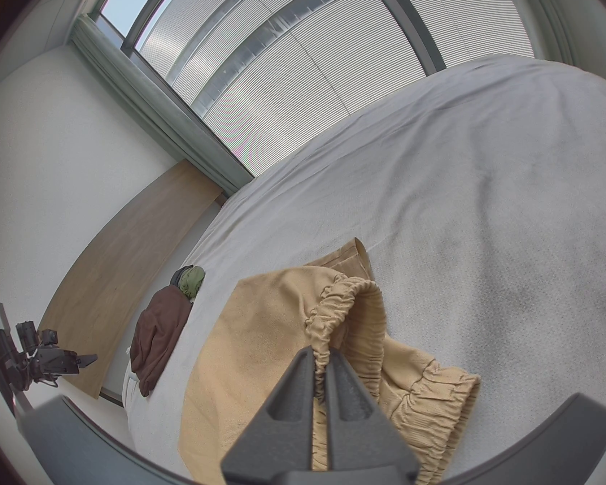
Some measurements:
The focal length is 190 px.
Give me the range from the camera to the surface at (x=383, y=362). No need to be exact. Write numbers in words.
Nine centimetres
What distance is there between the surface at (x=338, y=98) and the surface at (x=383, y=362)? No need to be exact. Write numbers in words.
One hundred twenty-six centimetres
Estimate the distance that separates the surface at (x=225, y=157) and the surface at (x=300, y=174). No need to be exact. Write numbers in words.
Ninety-three centimetres
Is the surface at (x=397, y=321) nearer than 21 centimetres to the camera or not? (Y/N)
Y
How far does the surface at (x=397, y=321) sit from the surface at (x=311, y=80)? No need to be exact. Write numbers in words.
One hundred twenty-six centimetres
